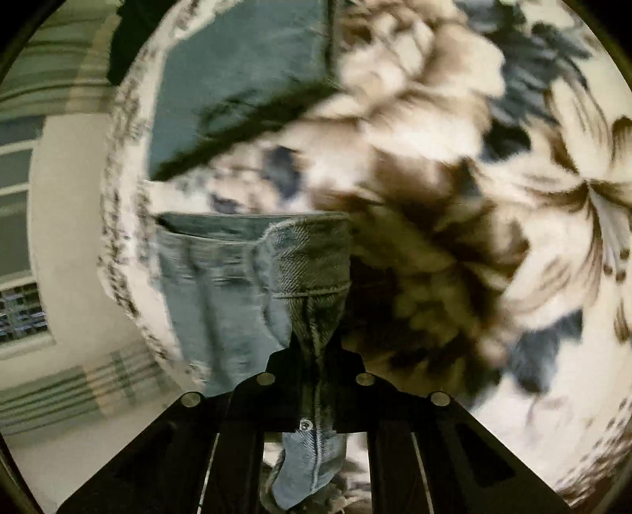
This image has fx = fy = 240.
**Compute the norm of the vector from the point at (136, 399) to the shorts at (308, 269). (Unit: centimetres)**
171.7

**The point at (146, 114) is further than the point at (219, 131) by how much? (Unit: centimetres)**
18.7

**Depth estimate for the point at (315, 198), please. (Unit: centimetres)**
13.1

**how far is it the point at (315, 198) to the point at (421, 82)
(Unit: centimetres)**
8.5

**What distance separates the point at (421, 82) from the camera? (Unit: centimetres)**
8.1

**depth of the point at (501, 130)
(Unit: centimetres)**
6.6

